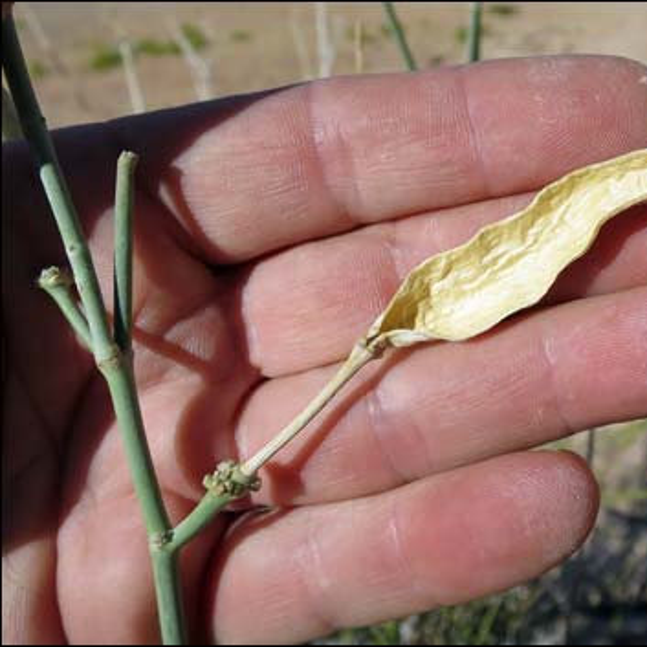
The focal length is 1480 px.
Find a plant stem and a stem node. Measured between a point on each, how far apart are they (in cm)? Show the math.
Plant stem: at (123, 250), depth ≈ 21.4 cm
Stem node: at (230, 481), depth ≈ 22.0 cm
Offset in the image plane ≈ 3.7 cm
Depth offset = 22.0 - 21.4 = 0.6 cm
Straight-line distance = sqrt(offset in the image plane^2 + depth offset^2) = sqrt(3.7^2 + 0.6^2) = 3.7 cm
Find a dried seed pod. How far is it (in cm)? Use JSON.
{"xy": [517, 255], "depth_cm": 23.5}
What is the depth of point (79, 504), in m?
0.263
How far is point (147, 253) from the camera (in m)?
0.247
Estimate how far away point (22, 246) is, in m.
0.253
